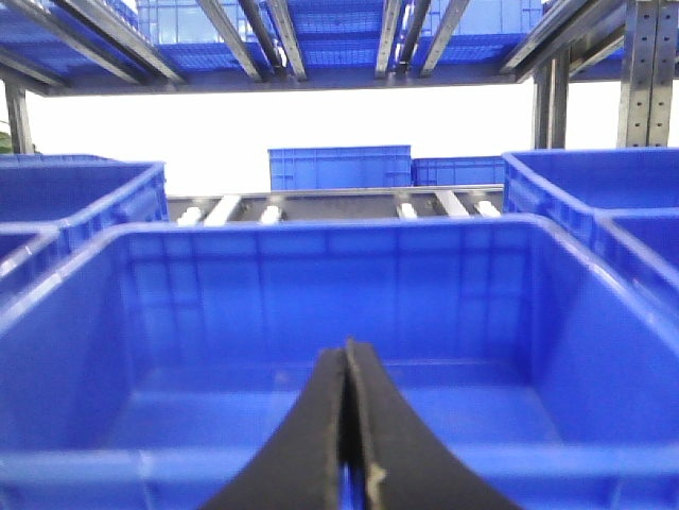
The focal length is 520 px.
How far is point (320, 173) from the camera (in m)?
1.492
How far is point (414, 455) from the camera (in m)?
0.073
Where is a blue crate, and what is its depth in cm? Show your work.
Position in the image: (329, 167)
Endpoints: (271, 169), (410, 165)
Apparent size = sqrt((410 - 271)^2 + (169 - 165)^2) = 139 px
Physical size ≈ 39.8 cm
Depth = focal length * physical size / apparent size = 520 * 39.8 / 139 = 148.9 cm
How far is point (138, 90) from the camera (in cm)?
201.3
